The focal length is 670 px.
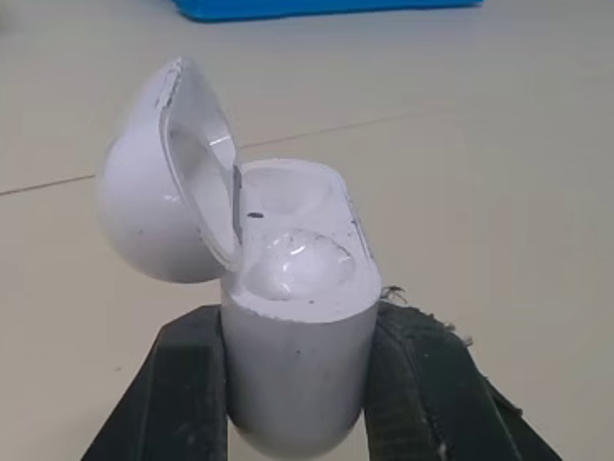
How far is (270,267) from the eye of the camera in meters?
0.081

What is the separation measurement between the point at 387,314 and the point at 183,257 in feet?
0.093

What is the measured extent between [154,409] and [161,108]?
0.036 metres

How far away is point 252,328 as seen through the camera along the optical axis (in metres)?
0.078

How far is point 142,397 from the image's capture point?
6.9cm

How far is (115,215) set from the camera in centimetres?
7.6

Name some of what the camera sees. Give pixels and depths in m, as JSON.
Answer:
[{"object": "case", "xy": [290, 272], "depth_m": 0.081}]

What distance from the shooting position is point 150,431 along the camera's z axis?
0.065 meters

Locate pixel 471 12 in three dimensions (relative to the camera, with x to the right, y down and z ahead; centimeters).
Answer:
(14.4, -19.2, 61.4)

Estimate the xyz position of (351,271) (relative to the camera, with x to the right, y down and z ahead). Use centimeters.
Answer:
(0.5, 0.5, 8.4)

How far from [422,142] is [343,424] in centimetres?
27.0

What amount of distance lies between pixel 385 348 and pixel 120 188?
0.121 feet

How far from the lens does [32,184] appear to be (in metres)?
0.267

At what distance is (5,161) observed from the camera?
283 mm

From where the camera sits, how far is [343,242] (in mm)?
87
